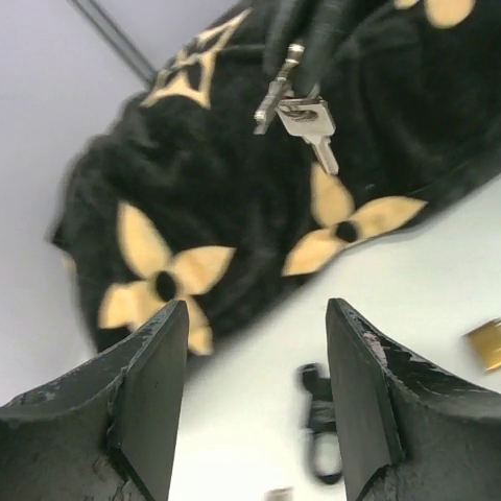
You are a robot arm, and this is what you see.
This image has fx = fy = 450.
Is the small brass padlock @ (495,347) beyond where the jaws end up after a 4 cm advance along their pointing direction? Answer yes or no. Yes.
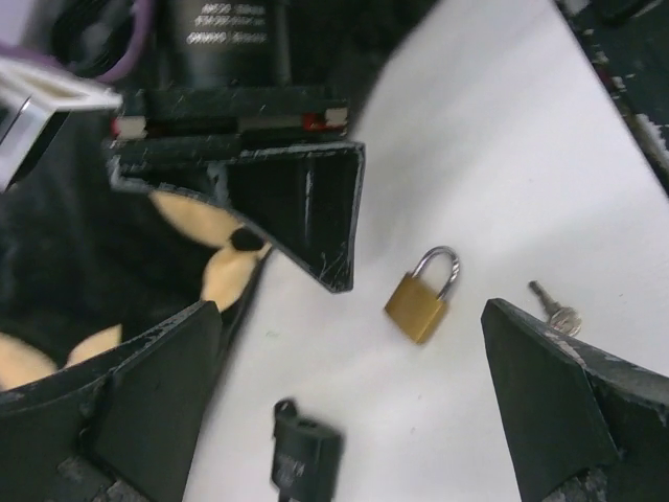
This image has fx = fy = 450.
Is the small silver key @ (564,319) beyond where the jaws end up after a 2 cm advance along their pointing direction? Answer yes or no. Yes.
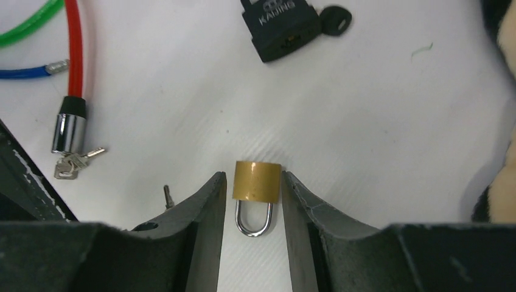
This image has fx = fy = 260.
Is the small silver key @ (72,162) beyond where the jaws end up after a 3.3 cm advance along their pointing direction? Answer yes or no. Yes.
